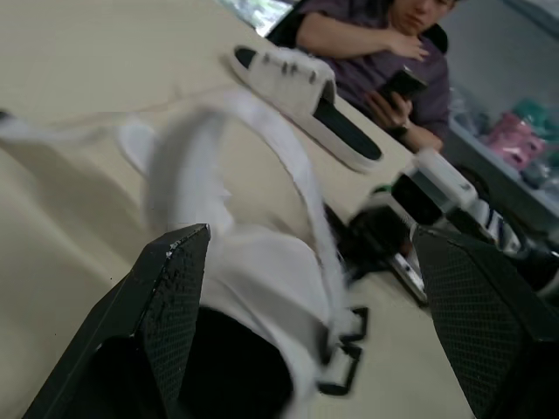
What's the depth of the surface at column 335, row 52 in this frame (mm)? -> The camera is 964mm from the surface at column 335, row 52.
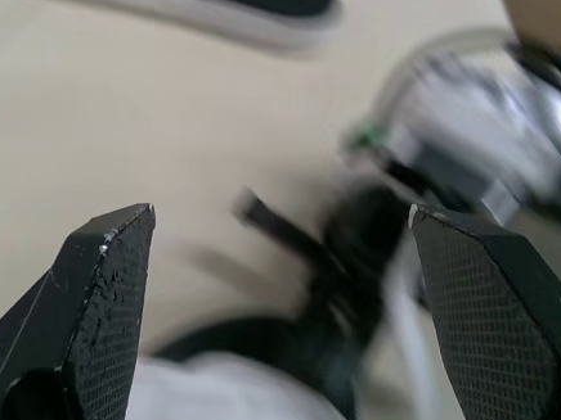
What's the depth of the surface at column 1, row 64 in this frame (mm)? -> The camera is 297mm from the surface at column 1, row 64.
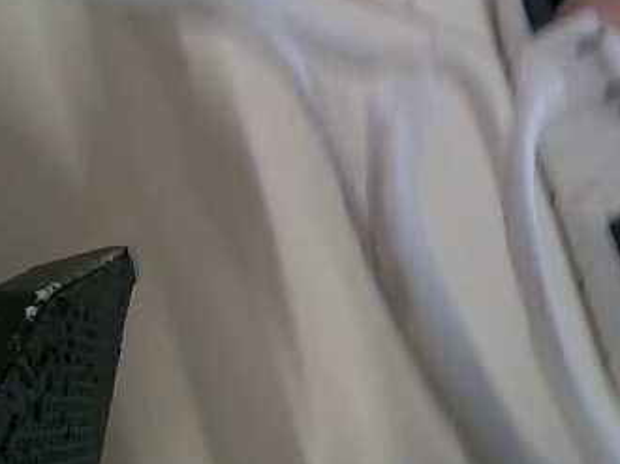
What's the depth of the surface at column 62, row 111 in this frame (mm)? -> The camera is 116mm from the surface at column 62, row 111.
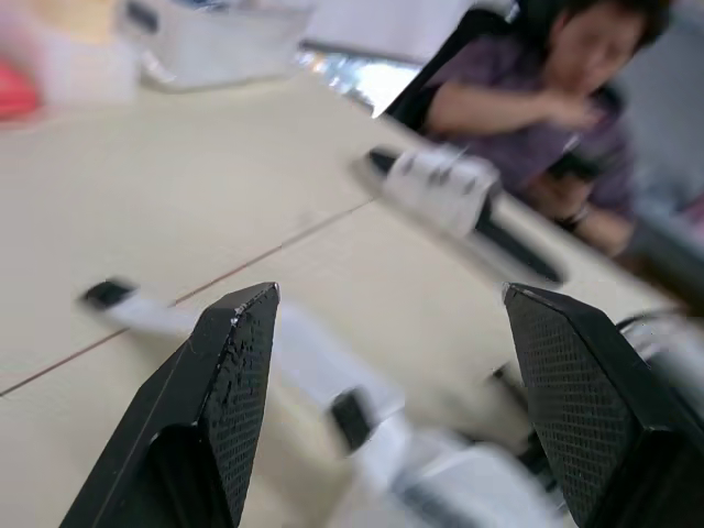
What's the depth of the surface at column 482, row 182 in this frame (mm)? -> The camera is 444mm from the surface at column 482, row 182.
